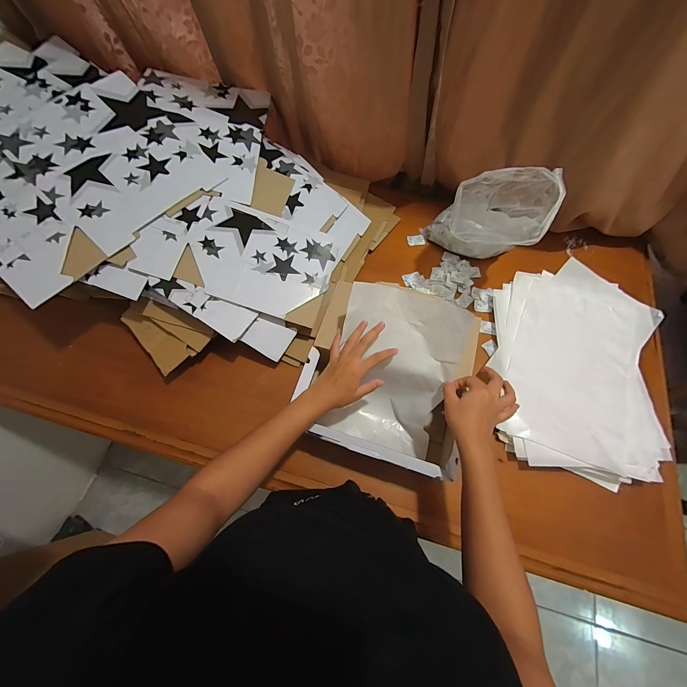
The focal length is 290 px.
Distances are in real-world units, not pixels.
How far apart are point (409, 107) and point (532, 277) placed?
43.6 centimetres

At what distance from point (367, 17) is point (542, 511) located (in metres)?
0.899

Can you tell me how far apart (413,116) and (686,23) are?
0.367 metres

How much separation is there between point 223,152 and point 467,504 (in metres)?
0.781

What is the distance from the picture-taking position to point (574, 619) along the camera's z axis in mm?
1075

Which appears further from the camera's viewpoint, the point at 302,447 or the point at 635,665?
the point at 635,665

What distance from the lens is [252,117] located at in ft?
2.156

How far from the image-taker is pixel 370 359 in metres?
0.457

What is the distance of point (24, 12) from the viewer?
0.660m

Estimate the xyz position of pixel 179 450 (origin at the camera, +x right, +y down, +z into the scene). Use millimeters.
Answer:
(-320, 209, 573)

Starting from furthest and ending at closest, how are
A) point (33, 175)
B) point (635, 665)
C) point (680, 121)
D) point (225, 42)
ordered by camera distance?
point (635, 665) > point (225, 42) > point (33, 175) > point (680, 121)

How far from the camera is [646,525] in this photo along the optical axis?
0.504 meters

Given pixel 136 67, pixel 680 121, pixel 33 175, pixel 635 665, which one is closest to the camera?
pixel 680 121

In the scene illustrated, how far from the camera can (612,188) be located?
22.34 inches

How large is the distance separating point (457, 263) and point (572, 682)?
1520 mm

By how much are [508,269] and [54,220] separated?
3.055 feet

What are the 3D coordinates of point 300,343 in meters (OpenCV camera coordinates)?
(-0.091, -0.001, 0.621)

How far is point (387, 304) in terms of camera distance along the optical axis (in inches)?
19.44

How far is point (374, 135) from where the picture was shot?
0.669 metres

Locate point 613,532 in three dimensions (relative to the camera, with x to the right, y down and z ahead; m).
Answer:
(0.466, 0.327, 0.505)

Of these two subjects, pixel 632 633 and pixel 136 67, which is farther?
pixel 632 633

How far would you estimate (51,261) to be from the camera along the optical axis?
1.695 ft

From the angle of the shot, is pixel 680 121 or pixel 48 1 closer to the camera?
pixel 680 121
